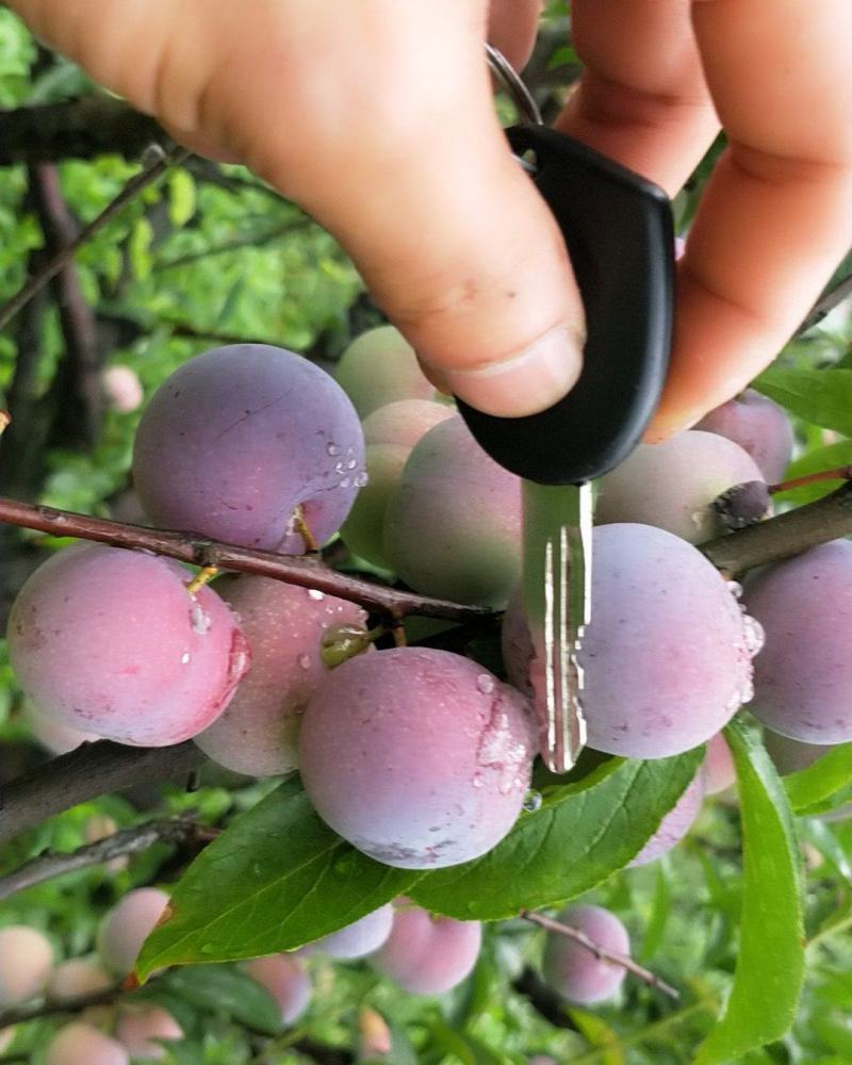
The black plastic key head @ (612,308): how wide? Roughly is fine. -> roughly 3 cm
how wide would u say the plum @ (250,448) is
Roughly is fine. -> roughly 3 cm
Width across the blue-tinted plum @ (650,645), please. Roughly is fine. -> roughly 3 cm
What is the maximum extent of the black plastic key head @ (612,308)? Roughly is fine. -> roughly 4 cm
